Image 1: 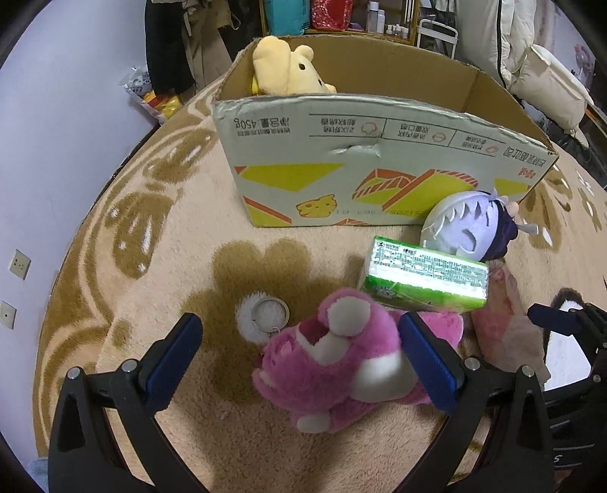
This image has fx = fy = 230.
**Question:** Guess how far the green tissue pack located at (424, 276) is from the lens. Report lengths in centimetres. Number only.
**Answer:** 10.7

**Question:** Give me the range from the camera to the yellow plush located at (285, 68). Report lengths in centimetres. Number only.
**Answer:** 13.6

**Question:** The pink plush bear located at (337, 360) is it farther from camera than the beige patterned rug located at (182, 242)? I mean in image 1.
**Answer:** no

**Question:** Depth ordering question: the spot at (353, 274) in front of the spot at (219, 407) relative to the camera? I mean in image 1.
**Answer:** no

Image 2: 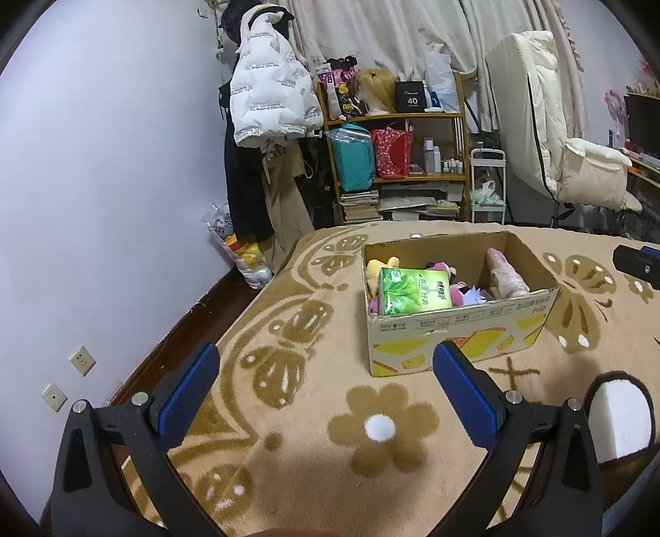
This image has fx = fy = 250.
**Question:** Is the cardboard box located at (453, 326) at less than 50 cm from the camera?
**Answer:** yes

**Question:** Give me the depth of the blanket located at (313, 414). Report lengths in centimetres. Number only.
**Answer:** 25.8

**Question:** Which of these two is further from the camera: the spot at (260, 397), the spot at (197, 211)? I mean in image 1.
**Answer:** spot at (197, 211)

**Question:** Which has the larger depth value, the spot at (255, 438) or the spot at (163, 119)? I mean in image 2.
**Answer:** spot at (163, 119)

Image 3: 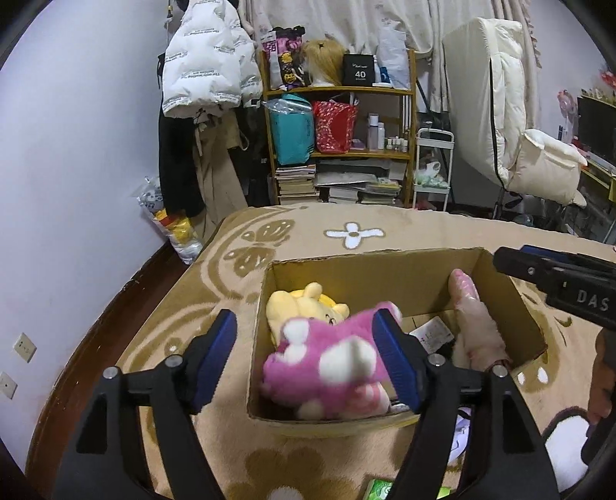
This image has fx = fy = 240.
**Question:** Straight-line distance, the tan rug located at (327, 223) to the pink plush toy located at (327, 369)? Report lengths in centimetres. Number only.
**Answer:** 37.5

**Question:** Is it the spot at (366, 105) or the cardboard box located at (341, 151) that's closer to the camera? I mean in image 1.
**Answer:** spot at (366, 105)

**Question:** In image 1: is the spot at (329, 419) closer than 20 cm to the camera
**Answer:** yes

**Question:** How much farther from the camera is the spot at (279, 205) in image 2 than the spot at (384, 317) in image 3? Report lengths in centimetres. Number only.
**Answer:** 111.3

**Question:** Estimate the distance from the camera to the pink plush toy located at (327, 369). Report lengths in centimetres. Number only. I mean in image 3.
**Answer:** 14.8

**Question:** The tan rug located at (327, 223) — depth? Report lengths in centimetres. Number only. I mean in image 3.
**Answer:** 49.5

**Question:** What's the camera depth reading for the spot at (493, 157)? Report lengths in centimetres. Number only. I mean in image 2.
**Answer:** 93.6

